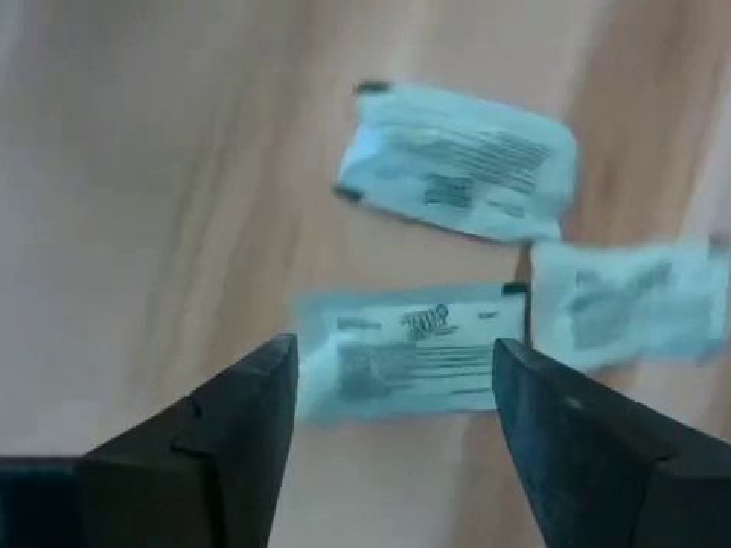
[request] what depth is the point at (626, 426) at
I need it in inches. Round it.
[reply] 3
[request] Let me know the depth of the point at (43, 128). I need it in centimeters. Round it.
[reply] 11
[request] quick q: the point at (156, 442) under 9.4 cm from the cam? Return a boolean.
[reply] True
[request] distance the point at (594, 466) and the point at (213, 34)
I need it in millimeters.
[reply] 120
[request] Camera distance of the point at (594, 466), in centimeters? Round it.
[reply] 7
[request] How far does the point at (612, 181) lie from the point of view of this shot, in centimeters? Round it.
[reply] 14
